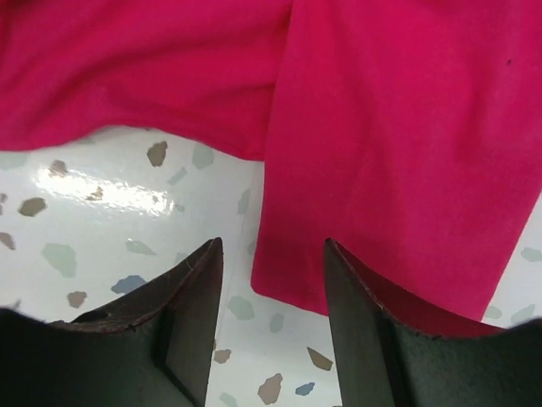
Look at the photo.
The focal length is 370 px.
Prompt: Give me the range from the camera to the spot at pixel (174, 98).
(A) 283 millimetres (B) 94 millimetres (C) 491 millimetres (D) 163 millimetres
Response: D

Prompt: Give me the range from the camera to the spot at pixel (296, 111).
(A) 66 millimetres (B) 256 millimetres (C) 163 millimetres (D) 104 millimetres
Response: C

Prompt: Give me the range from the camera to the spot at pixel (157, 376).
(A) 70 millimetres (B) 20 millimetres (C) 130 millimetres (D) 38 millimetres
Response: A

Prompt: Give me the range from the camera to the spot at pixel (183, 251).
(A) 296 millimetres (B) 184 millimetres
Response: B

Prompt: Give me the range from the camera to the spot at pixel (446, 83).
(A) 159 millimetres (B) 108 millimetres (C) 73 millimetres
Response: A

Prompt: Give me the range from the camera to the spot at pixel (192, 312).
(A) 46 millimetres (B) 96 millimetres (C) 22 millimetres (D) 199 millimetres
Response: B

